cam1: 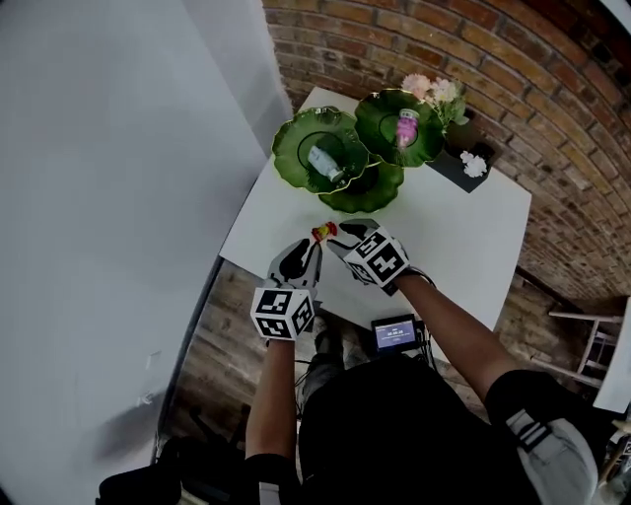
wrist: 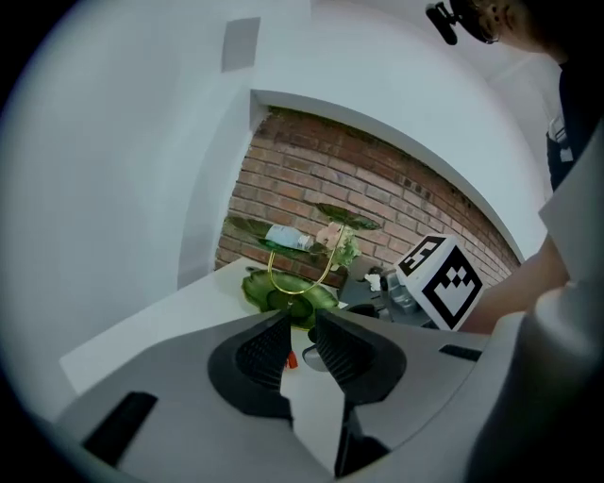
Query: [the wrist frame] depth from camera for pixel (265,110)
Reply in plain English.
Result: The distance from the camera to pixel (265,110) is 50.6 cm.
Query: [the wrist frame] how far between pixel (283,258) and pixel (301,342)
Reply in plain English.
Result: Measured in 3D, the distance from pixel (283,258) to pixel (301,342) is 37.1 cm.
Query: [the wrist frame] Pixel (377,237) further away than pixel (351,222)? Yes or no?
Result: yes
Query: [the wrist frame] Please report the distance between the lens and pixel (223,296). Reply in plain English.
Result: The photo places pixel (223,296) at a depth of 29.0 cm.
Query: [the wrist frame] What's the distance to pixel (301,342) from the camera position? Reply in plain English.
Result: Pixel (301,342) sits 23.8 cm from the camera.
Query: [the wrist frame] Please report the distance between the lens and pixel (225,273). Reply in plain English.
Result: From the lens, pixel (225,273) is about 39.4 cm away.
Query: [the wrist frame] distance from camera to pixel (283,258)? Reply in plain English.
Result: The camera sees pixel (283,258) at a depth of 58.0 cm.
